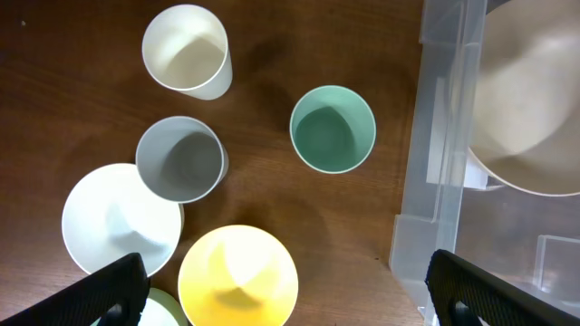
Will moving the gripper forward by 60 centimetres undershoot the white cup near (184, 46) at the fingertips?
no
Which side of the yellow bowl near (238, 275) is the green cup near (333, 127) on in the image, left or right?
right
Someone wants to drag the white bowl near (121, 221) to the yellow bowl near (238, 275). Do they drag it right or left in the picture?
right
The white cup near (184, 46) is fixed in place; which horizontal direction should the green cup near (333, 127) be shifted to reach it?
left
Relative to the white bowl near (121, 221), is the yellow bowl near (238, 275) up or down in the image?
down
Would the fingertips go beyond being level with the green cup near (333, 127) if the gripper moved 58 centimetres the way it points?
yes
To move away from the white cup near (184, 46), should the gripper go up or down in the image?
down
